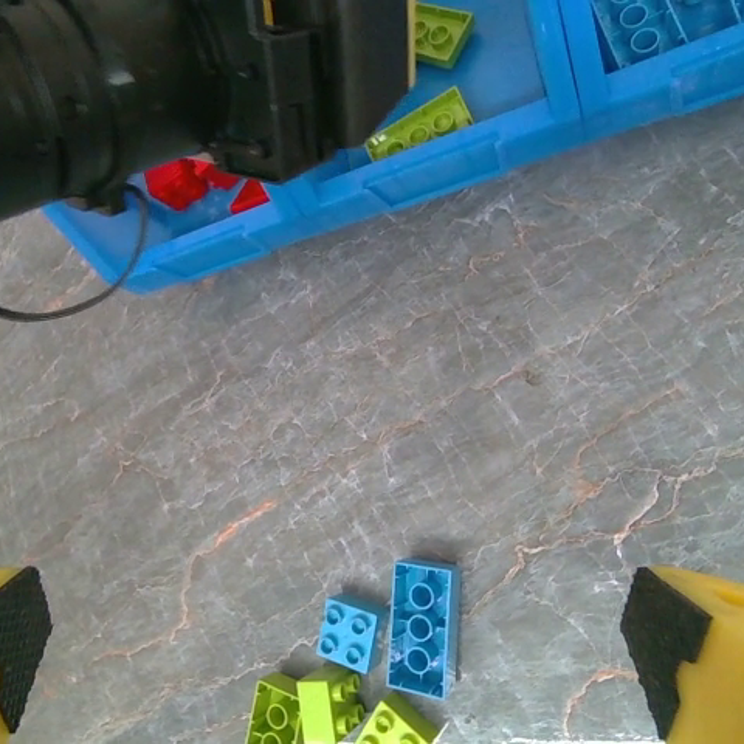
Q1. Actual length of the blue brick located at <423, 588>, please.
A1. ~6.7 cm.

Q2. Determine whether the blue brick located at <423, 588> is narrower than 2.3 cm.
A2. No.

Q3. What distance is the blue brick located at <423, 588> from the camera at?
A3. ~32.1 cm.

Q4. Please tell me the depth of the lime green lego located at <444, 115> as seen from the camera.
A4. ~35.8 cm.

